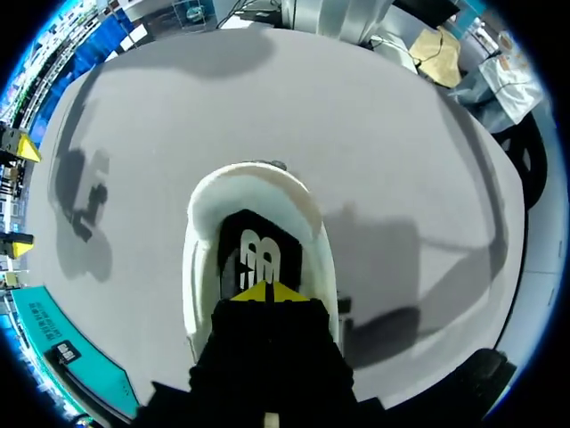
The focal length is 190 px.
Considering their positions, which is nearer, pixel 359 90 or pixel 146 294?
pixel 146 294

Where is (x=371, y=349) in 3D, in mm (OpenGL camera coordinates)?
(109, -160, -160)

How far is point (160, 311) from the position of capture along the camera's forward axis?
15.9 cm

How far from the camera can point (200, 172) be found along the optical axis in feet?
0.564

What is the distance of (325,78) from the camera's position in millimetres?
185

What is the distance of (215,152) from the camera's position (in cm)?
17.4

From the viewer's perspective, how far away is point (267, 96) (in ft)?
0.591

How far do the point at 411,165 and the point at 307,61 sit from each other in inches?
7.29

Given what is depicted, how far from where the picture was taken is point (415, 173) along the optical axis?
0.177 metres

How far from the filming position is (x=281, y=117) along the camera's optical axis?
178 millimetres

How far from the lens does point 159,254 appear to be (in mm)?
165

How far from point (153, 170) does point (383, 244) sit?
257mm

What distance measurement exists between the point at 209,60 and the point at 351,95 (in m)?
0.198

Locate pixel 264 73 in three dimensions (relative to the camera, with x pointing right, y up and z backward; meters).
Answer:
(-0.018, 0.171, -0.183)

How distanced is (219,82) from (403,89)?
0.854 ft

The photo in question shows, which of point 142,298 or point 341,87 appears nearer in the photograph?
point 142,298

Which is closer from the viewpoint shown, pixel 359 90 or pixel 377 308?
pixel 377 308
